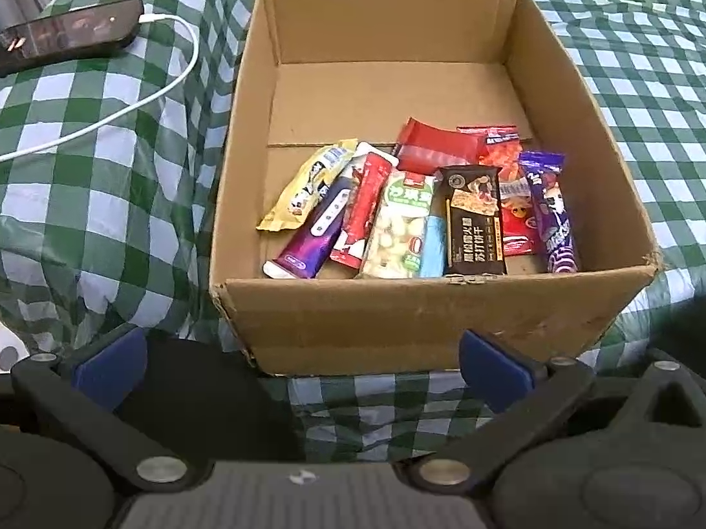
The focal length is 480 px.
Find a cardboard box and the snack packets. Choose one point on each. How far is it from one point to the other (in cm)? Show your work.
Cardboard box: pixel (604, 144), depth ≈ 30.2 cm
Snack packets: pixel (417, 208), depth ≈ 36.1 cm
Gap in the image plane ≈ 14.2 cm
Depth gap = 36.1 - 30.2 = 5.9 cm
Distance = √(gap in the image plane² + depth gap²) = √(14.2² + 5.9²) = 15.4 cm
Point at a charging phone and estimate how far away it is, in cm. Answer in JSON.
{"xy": [61, 37], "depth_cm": 36.2}
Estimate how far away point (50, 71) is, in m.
0.35
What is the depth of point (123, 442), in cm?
6.4
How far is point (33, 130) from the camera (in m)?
0.31
